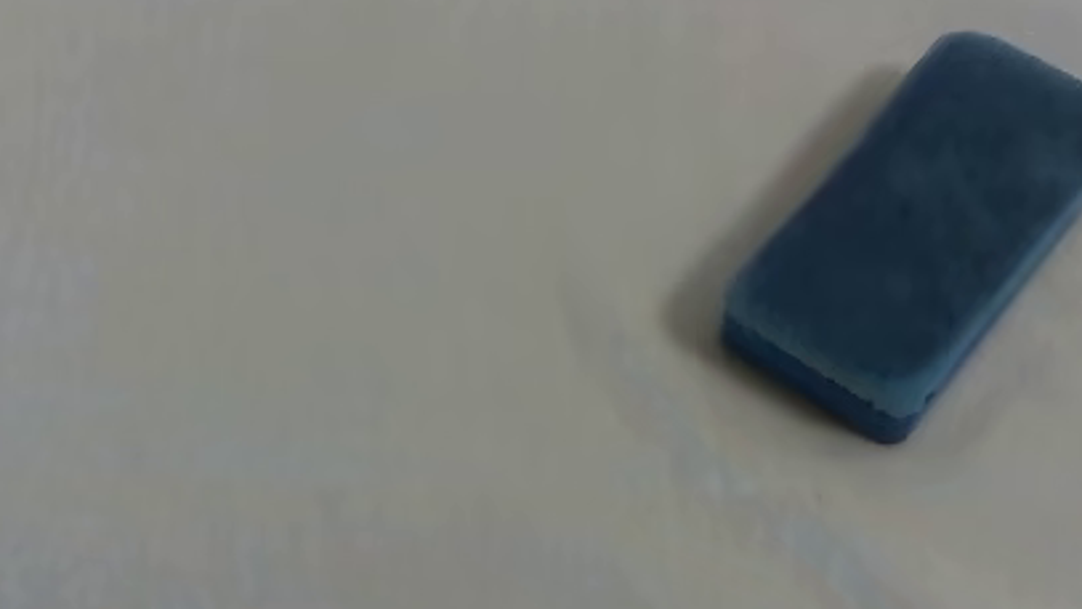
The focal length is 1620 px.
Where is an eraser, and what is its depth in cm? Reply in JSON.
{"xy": [926, 256], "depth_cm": 39.0}
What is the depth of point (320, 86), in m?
0.438
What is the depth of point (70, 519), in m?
0.380
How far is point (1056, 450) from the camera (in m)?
0.393
